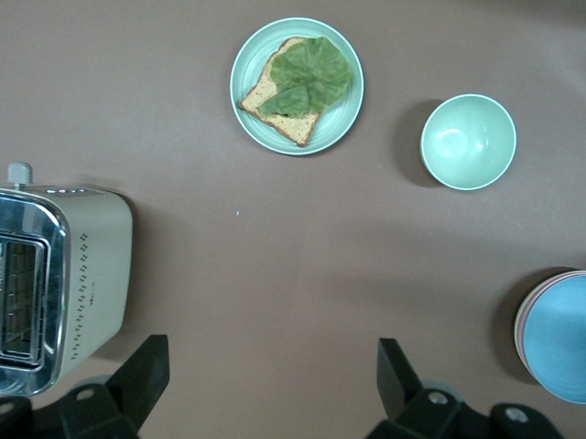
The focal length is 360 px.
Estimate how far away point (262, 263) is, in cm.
58.2
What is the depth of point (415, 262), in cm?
57.5
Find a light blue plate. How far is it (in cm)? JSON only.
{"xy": [339, 118], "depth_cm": 54.3}
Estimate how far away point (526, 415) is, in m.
0.093
